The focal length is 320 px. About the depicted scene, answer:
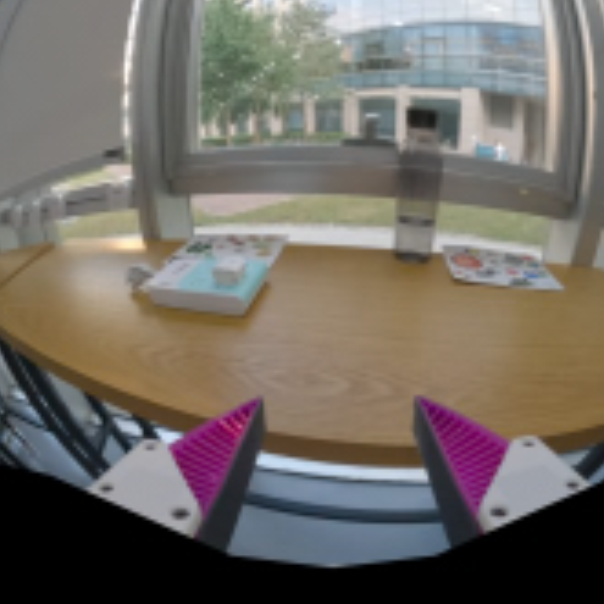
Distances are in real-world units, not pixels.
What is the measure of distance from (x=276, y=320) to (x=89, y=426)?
1.700m

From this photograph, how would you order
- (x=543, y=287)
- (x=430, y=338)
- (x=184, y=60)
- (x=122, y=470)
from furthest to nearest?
1. (x=184, y=60)
2. (x=543, y=287)
3. (x=430, y=338)
4. (x=122, y=470)

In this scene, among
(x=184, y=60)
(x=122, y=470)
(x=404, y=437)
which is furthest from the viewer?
(x=184, y=60)

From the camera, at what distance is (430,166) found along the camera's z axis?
1.374 feet

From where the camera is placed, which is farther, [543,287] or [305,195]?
[305,195]

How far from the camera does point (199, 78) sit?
57.7 cm

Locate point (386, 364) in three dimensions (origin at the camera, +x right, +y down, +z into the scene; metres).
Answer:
(0.083, 0.063, 0.308)

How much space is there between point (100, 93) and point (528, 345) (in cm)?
94.5

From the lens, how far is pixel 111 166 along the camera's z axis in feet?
1.930

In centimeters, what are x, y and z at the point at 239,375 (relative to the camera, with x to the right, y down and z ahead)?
(-6.2, 7.2, 30.6)

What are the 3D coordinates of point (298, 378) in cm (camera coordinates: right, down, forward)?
(-0.4, 7.3, 29.9)

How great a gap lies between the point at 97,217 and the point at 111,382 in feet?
2.019

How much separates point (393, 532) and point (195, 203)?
117.7 cm

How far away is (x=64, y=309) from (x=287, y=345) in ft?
1.283

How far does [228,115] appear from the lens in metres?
0.618

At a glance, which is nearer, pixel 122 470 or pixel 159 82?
pixel 122 470

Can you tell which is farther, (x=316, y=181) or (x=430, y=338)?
(x=316, y=181)

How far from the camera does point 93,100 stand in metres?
0.519

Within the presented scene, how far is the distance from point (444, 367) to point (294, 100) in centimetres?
58.6

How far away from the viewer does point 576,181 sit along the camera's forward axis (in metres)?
0.422

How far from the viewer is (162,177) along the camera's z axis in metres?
0.639

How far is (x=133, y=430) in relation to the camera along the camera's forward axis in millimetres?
1216

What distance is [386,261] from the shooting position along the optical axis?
51.1 cm
